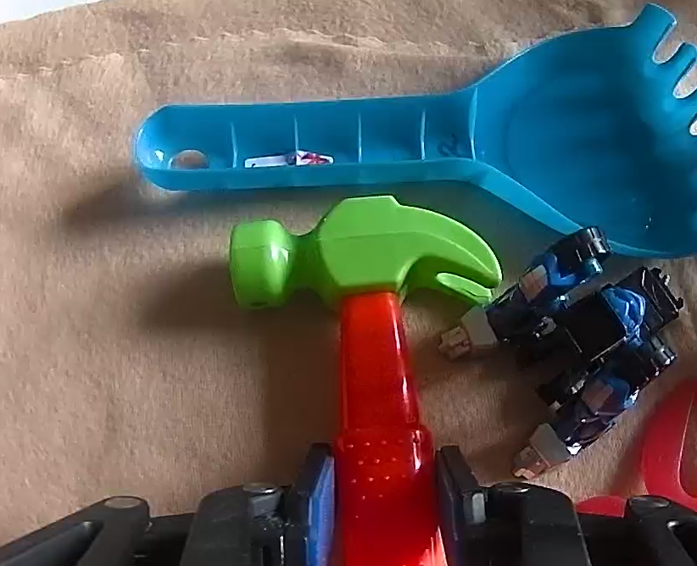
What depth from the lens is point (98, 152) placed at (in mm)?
214

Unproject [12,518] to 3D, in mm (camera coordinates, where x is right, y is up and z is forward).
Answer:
(-104, -70, 164)

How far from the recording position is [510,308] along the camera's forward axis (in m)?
0.155

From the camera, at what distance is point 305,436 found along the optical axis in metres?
0.171

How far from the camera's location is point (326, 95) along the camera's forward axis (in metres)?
0.214

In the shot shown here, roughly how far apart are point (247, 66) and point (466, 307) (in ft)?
0.398

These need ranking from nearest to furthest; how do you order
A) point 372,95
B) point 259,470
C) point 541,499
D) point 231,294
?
point 541,499
point 259,470
point 231,294
point 372,95

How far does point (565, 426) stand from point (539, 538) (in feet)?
0.223

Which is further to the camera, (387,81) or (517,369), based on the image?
(387,81)

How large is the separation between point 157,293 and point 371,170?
0.249ft

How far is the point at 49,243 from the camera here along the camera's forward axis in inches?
7.88

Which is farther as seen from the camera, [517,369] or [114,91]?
[114,91]

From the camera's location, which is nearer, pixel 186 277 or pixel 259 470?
pixel 259 470

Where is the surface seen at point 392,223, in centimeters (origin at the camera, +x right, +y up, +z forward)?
(1.2, 1.6, 16.8)

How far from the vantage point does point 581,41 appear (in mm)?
201

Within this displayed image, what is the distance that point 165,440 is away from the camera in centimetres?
17.2

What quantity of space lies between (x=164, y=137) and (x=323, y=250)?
71 mm

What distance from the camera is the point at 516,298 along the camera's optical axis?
154 millimetres

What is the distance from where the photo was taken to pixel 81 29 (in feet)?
0.800

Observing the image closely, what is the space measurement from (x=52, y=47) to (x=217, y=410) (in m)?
0.180

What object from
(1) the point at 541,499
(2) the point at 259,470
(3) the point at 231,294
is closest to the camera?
(1) the point at 541,499

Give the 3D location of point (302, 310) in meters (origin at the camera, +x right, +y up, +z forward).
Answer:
(-0.014, -0.008, 0.185)

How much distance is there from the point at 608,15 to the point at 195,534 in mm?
242
